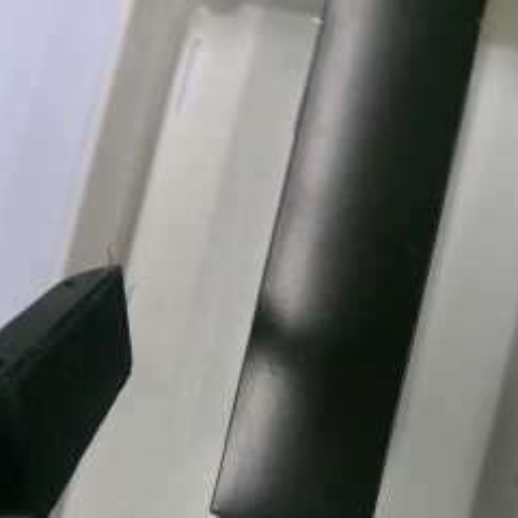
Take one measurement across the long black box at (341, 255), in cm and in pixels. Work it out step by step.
Real size ≈ 4.6 cm
Endpoints: (272, 240), (423, 274)
Apparent size = √((423 − 272)² + (274 − 240)²) = 155 px
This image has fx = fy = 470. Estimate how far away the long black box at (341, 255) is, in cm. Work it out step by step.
Distance = focal length × real size / apparent size = 470 × 4.6 / 155 = 13.9 cm
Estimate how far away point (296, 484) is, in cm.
13.9
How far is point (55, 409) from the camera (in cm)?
7.0
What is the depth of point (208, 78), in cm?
21.0
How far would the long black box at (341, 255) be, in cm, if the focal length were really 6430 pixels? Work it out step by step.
Distance = focal length × real size / apparent size = 6430 × 4.6 / 155 = 190.8 cm
